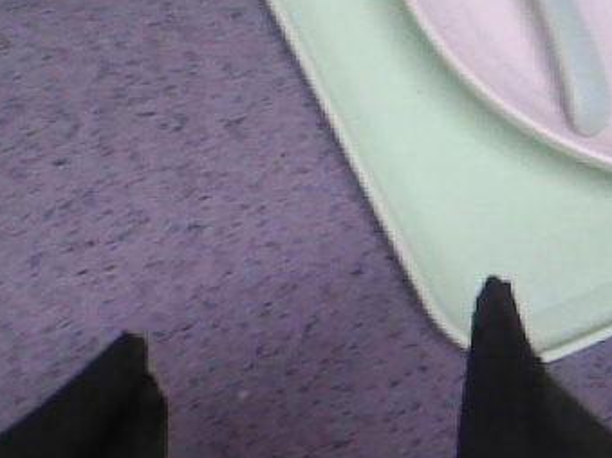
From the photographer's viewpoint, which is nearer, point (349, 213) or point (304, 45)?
point (349, 213)

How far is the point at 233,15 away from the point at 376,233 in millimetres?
106

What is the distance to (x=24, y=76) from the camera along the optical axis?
33.2 cm

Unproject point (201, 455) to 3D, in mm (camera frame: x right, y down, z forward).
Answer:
(-33, 71, 283)

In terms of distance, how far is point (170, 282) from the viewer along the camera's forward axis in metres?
0.304

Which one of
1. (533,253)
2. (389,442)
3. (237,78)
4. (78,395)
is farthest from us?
(237,78)

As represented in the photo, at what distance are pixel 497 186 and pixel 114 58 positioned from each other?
0.152 meters

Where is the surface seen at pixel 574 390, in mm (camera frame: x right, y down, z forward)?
(90, 54, 297)

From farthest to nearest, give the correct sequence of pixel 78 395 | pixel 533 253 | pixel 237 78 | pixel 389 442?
pixel 237 78, pixel 533 253, pixel 389 442, pixel 78 395

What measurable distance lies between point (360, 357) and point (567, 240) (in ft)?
0.284

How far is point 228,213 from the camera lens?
1.032 feet

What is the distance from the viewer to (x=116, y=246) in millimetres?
308

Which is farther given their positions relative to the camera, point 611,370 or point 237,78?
point 237,78

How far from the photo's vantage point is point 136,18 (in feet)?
1.129

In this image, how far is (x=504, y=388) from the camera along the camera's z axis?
4.30 inches

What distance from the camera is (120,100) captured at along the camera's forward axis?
0.330 m

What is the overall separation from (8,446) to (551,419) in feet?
0.181

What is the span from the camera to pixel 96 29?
0.341 meters

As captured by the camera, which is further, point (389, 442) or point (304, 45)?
point (304, 45)

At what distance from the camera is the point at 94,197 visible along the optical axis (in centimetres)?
31.4

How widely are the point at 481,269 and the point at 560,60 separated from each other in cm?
8.4

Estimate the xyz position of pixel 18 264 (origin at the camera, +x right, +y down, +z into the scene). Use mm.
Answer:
(-97, 12, 304)
